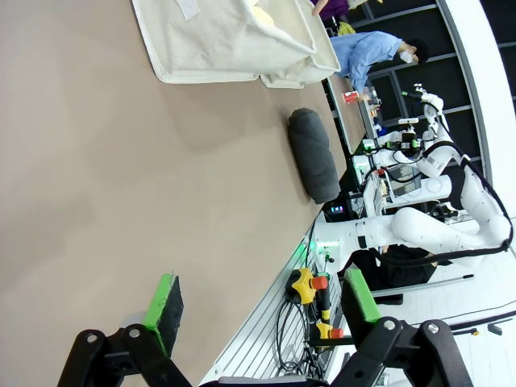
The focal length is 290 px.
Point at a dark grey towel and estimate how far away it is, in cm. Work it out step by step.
Location: (309, 140)
Edges: (299, 109), (327, 200)
Size in the image = sqrt((327 - 299)^2 + (200 - 109)^2) = 95 px
Actual size: about 21.0 cm
Depth = focal length * actual size / size in the image = 290 * 21.0 / 95 = 64.1 cm
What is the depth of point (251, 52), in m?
0.33
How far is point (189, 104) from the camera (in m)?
0.36
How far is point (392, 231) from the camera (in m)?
0.91
